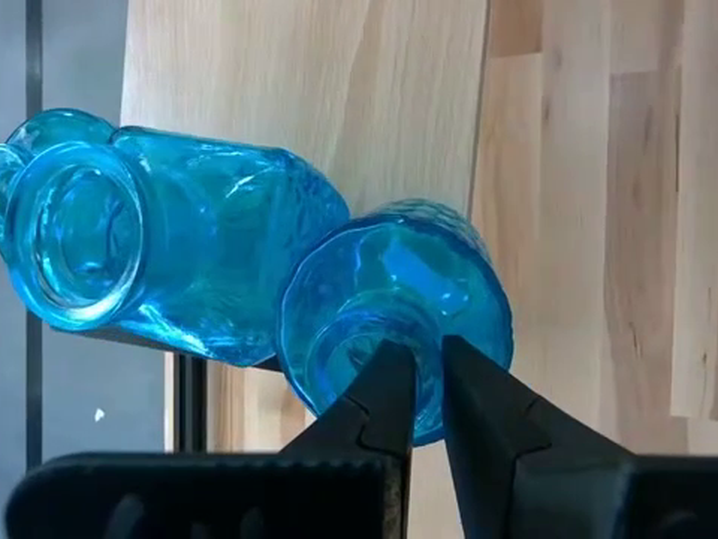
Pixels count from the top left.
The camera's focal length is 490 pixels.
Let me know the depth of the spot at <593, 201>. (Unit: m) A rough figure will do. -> 0.32
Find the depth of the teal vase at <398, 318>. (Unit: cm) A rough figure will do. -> 10
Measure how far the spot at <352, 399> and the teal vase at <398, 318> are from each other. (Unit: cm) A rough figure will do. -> 3
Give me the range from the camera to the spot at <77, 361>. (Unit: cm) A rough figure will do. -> 164
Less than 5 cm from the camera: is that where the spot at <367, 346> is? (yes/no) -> no
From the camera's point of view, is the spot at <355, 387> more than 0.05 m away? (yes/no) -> yes
